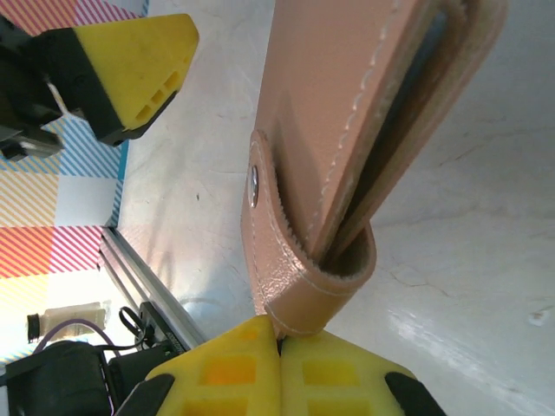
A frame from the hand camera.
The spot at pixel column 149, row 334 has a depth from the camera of 41.4 cm.
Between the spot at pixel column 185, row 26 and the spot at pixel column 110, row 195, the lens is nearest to the spot at pixel column 185, row 26.
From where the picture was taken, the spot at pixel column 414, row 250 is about 18.8 cm away.
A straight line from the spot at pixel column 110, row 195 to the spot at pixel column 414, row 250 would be 53.8 cm long.
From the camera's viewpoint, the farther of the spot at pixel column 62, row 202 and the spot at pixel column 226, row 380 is the spot at pixel column 62, row 202.
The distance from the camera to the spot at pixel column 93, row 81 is 17.4 cm.
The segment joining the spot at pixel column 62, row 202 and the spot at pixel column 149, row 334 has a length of 27.7 cm.
